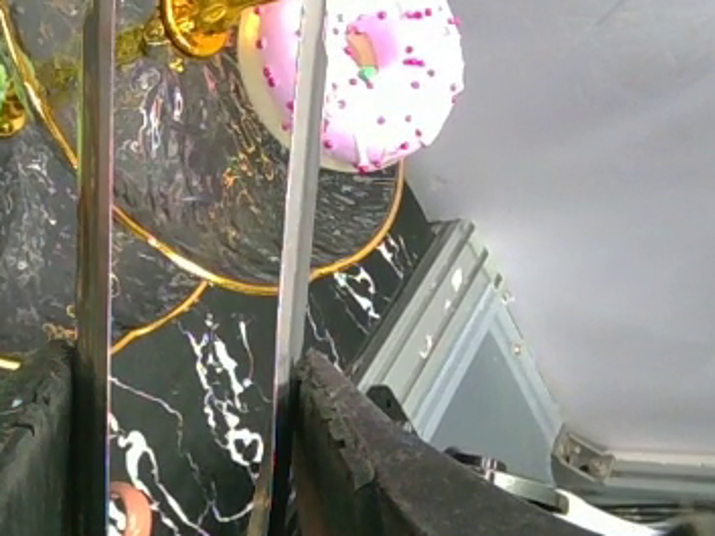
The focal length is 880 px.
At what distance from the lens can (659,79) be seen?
61.6cm

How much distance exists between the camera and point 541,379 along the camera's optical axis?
86.6 cm

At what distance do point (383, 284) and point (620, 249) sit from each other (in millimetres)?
190

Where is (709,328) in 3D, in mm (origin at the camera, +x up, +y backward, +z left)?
(-48, -748, -271)

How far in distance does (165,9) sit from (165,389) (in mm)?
311

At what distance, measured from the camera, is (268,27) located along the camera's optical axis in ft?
0.78

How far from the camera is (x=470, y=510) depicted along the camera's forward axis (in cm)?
8.2

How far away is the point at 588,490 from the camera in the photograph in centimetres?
88.4

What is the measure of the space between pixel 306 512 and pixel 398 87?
0.531 feet

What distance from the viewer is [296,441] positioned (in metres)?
0.12

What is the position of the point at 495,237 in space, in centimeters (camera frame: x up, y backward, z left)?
(2.6, -77.7, -11.2)

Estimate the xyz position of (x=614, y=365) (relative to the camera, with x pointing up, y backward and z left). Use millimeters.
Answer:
(-85, -819, -219)

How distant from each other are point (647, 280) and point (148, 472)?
1.436 feet

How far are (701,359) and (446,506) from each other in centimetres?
74.1

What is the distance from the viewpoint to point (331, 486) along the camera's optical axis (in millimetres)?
97

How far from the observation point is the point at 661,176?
667mm

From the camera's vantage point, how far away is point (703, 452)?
0.85 meters
